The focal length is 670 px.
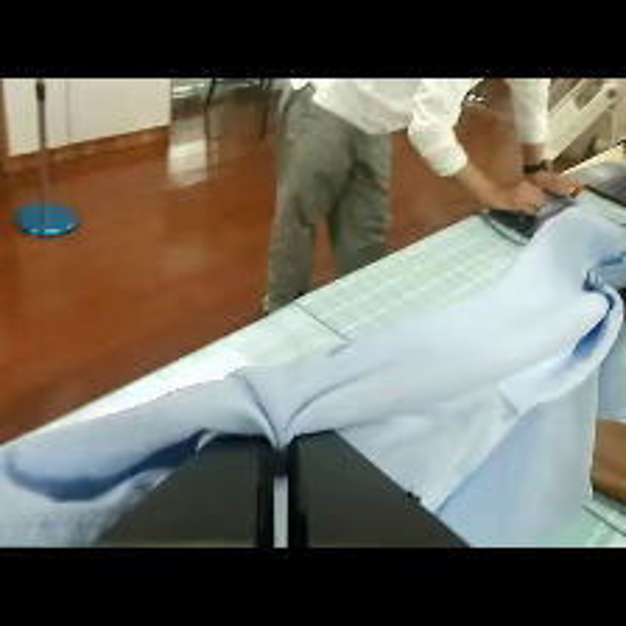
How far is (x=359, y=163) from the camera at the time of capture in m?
1.623

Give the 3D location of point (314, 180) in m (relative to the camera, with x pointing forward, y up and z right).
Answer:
(1.636, 0.350, 0.055)

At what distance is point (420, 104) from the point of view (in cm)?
131.3

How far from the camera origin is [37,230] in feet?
8.769

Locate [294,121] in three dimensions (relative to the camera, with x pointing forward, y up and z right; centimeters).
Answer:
(158.0, 47.6, 0.7)

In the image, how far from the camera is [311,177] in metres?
1.629

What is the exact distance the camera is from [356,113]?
4.926 ft

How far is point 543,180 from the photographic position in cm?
154.5

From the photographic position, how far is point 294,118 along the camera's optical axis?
1577 millimetres

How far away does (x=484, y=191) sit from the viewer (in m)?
1.430

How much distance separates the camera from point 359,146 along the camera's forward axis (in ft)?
5.169
